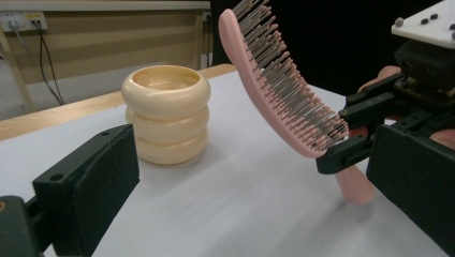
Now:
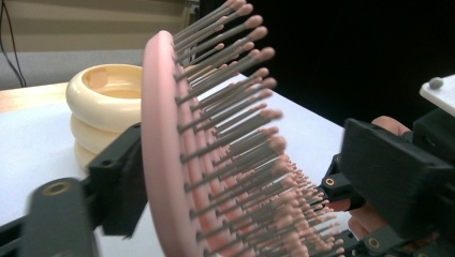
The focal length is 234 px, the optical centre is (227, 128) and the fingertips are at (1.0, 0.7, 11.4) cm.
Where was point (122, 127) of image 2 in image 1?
[170, 114]
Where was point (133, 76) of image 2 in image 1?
[170, 75]
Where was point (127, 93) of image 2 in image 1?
[167, 88]
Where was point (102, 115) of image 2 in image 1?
[152, 105]
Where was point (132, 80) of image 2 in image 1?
[169, 79]
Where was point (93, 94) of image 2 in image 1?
[143, 89]
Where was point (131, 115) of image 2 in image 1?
[174, 103]
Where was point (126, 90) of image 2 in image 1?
[165, 87]
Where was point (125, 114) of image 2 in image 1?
[169, 102]
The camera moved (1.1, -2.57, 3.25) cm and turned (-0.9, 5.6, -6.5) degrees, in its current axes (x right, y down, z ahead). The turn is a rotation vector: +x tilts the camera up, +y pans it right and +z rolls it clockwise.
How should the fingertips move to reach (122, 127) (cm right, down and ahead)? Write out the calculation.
Match in image 1: (170, 114)
Lens distortion: small
Corrected for the turn = (170, 114) rotated by (0.9, -5.6, 6.5) degrees = (147, 102)
Parallax in x = 147 - 122 = 25 px
Pixels from centre = 147 - 227 = -80 px
Depth = (focal length * move right - pixels from centre * move ahead) / parallax = (234 * 1.1 - (-80) * 3.25) / 25 = (257.4 - (-260)) / 25 = 517.4 / 25 = 20.7 cm
Right of the camera = (x - centre x) * depth / focal length = (122 - 227) * 20.7 / 234 = -9.3 cm
Down from the camera = (y - centre y) * depth / focal length = (127 - 128) * 20.7 / 234 = -0.1 cm
From the fingertips = (right, down, depth) - fingertips = (-9.3, -0.1, 20.7) - (1.0, 0.7, 11.4) = (-10.3, -0.8, 9.3) cm
Would the fingertips close on that exact spot? no
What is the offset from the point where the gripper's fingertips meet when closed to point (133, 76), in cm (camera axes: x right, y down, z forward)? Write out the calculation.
Match in image 1: (170, 75)
Lens distortion: small
Corrected for the turn = (170, 75) rotated by (0.9, -5.6, 6.5) degrees = (152, 62)
Parallax in x = 152 - 133 = 19 px
Pixels from centre = 152 - 227 = -75 px
Depth = (focal length * move right - pixels from centre * move ahead) / parallax = (234 * 1.1 - (-75) * 3.25) / 19 = (257.4 - (-243.75)) / 19 = 501.15 / 19 = 26.4 cm
Right of the camera = (x - centre x) * depth / focal length = (133 - 227) * 26.4 / 234 = -10.6 cm
Down from the camera = (y - centre y) * depth / focal length = (76 - 128) * 26.4 / 234 = -5.9 cm
From the fingertips = (right, down, depth) - fingertips = (-10.6, -5.9, 26.4) - (1.0, 0.7, 11.4) = (-11.6, -6.6, 15.0) cm
Would the fingertips close on that exact spot? no
